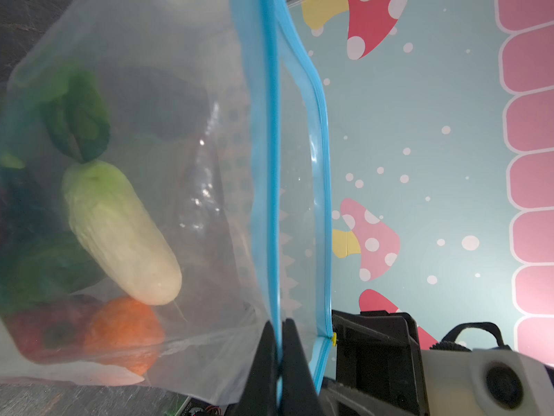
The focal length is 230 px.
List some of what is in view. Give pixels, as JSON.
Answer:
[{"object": "food", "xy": [121, 231]}, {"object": "blue zipper", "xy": [273, 144]}]

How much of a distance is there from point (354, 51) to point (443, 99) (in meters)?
0.21

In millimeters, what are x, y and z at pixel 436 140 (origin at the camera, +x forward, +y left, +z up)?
(488, -337, 134)

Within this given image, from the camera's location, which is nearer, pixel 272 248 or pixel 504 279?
pixel 272 248

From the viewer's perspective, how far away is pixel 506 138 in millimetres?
450

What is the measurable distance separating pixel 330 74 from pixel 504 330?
64.4 centimetres

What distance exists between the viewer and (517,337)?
493 millimetres

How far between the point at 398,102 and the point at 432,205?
0.732ft

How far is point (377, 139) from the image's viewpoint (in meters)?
0.52

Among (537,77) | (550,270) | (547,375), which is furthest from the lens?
(550,270)

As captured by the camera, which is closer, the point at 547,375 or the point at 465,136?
the point at 547,375

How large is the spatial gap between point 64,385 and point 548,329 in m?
0.82

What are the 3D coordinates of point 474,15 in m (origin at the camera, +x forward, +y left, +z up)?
(0.439, -0.382, 0.350)

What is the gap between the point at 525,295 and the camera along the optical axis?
47.9 centimetres

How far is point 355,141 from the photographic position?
53.9cm

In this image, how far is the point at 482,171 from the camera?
1.542 feet

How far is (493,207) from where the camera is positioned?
1.550ft

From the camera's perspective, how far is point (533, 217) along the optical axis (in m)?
0.46
